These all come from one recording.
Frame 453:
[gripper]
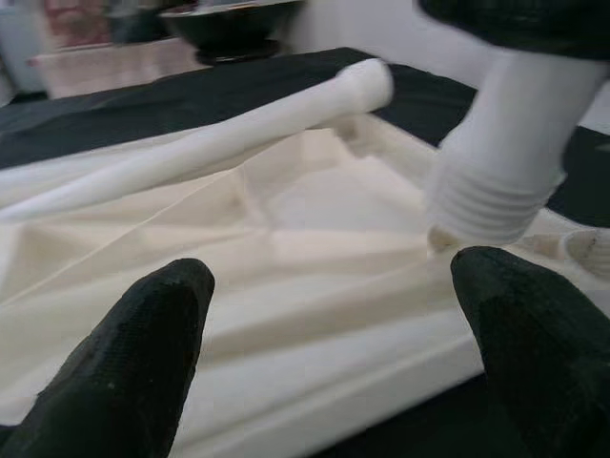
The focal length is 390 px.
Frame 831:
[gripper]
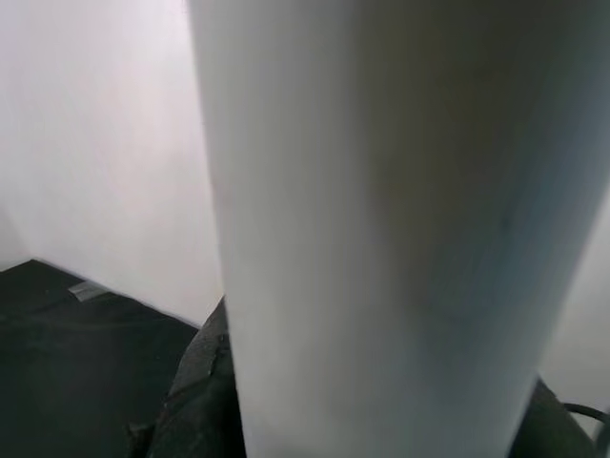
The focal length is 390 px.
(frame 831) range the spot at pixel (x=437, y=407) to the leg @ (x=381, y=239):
31 millimeters.
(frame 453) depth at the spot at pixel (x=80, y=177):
333 millimeters.
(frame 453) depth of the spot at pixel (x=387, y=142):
395 millimeters.
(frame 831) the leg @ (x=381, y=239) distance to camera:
51 millimeters.
